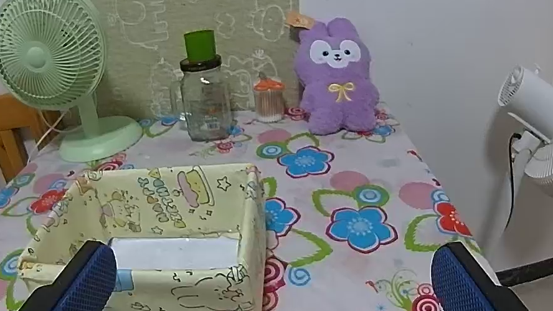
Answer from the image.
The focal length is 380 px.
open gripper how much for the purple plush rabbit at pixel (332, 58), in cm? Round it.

12

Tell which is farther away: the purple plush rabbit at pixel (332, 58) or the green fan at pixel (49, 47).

purple plush rabbit

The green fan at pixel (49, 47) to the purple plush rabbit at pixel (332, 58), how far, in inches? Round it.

19

